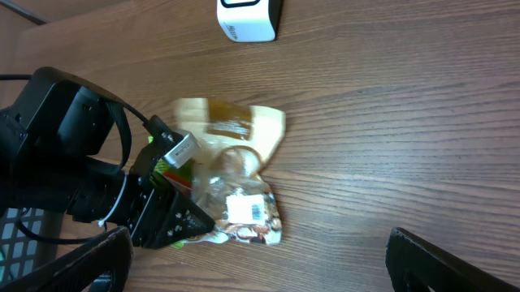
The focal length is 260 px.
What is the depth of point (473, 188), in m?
0.29
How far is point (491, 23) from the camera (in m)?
0.32
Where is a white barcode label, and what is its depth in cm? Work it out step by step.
Location: (246, 206)
Opposite edges: (245, 196), (246, 223)
Apparent span = √((246 - 245)² + (223 - 196)²) = 27 px
Actual span ≈ 3.7 cm
Depth = focal length × actual span / apparent span = 260 × 3.7 / 27 = 35.6 cm
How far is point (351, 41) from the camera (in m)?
0.38
